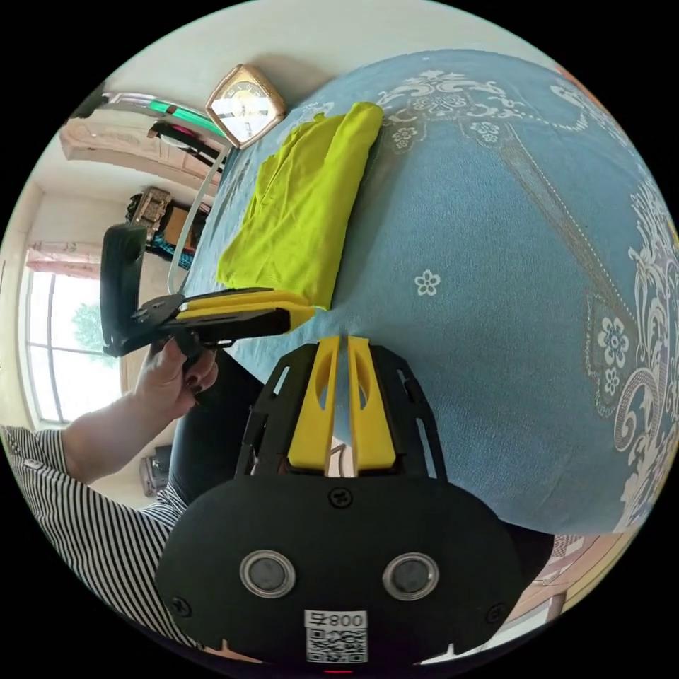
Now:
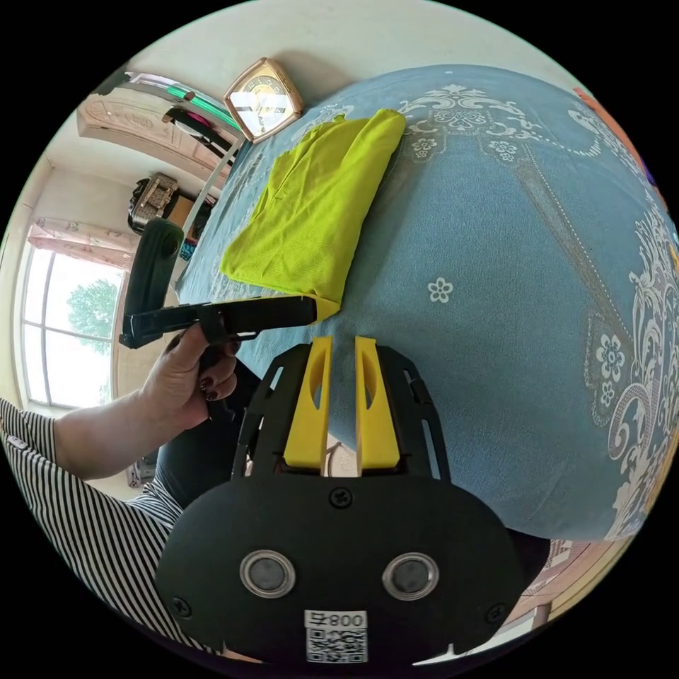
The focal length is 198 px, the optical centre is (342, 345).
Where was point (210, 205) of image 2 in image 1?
[205, 214]
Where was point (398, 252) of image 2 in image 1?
[383, 248]
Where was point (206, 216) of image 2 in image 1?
[202, 225]
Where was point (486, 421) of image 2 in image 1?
[482, 416]
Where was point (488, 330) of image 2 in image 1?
[479, 321]
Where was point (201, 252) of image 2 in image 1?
[200, 261]
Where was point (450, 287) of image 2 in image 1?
[437, 279]
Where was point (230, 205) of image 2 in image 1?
[222, 213]
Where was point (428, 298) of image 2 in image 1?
[415, 292]
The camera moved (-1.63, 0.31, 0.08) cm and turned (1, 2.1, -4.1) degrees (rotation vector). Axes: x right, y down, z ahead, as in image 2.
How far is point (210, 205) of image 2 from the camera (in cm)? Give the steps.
In image 1: (205, 214)
Lens distortion: too large to triangulate
Estimated depth ≈ 154.9 cm
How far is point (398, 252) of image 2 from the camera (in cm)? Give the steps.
In image 1: (383, 248)
Lens distortion: too large to triangulate
Estimated depth ≈ 18.9 cm
